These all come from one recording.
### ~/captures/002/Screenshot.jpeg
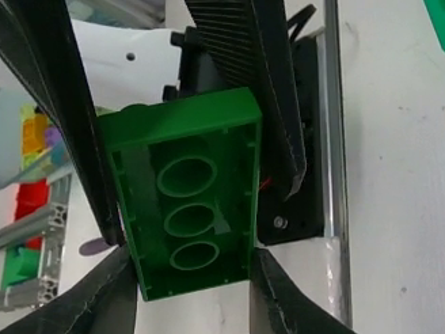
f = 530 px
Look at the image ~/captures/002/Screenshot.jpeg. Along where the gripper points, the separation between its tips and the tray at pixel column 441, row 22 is 24.3 centimetres.
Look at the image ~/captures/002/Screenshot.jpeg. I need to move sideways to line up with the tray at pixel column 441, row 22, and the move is 16.1 centimetres right.
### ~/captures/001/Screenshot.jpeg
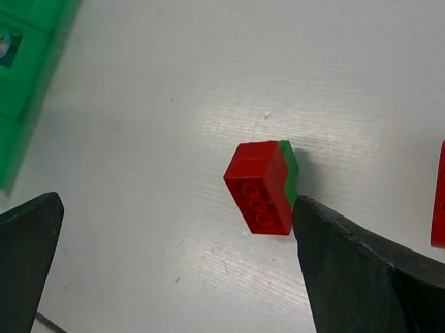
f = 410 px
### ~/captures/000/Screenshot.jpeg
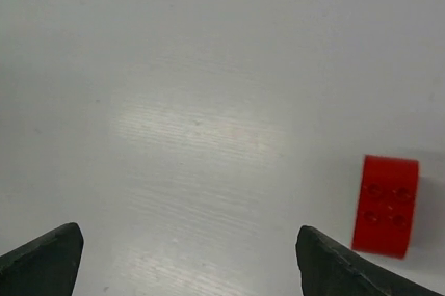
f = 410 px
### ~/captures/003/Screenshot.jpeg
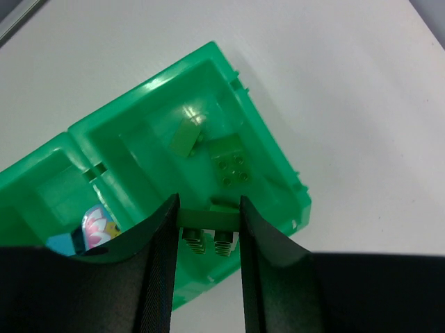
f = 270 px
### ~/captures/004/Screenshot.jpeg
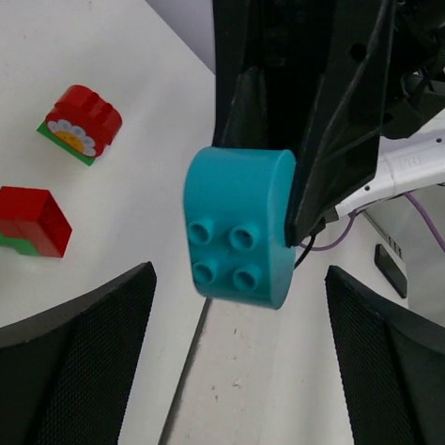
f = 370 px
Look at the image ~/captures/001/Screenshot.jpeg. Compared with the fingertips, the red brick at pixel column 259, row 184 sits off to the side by 5.4 centimetres right.
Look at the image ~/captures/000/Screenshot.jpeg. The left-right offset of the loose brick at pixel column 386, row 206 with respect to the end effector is 11.4 centimetres right.
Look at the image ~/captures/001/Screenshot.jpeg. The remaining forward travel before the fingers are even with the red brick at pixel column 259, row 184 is 8.5 centimetres.
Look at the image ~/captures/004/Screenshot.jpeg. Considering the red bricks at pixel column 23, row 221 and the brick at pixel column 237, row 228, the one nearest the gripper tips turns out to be the brick.
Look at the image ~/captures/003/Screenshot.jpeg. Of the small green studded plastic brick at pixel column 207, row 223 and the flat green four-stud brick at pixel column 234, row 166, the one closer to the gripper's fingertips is the small green studded plastic brick.
